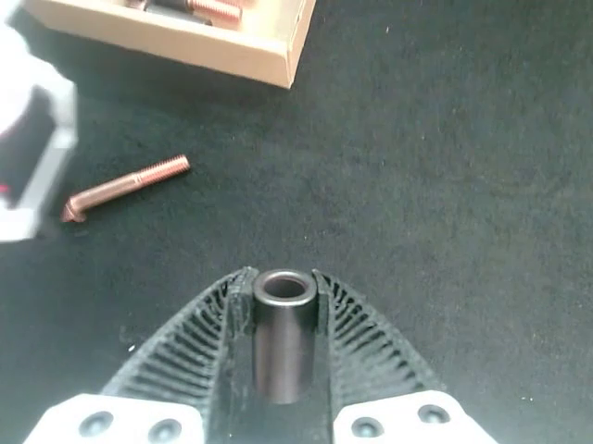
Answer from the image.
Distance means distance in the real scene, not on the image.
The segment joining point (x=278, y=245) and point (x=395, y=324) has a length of 8 centimeters.
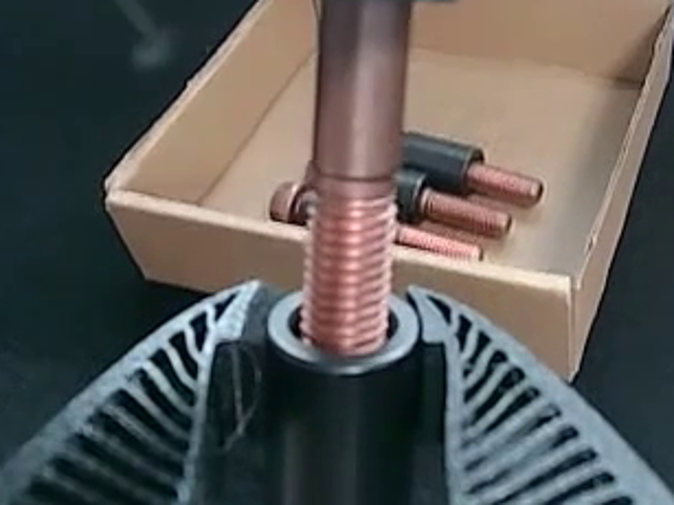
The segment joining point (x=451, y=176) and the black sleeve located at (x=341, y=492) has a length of 23 centimeters.
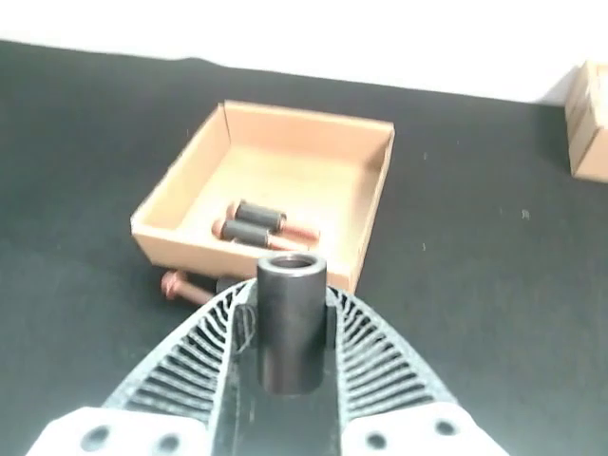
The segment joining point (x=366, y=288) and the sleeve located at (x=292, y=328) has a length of 19 centimeters.
